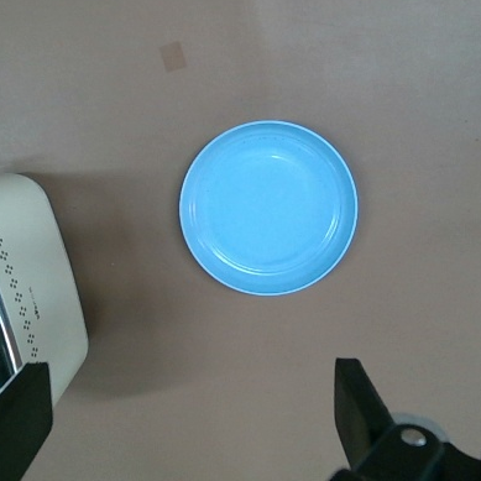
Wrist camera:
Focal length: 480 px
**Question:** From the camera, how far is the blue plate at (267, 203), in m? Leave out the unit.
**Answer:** 0.548

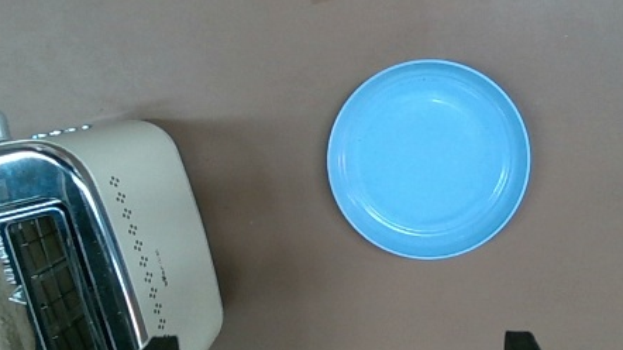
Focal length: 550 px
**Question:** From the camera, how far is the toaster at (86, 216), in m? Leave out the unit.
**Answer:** 0.382

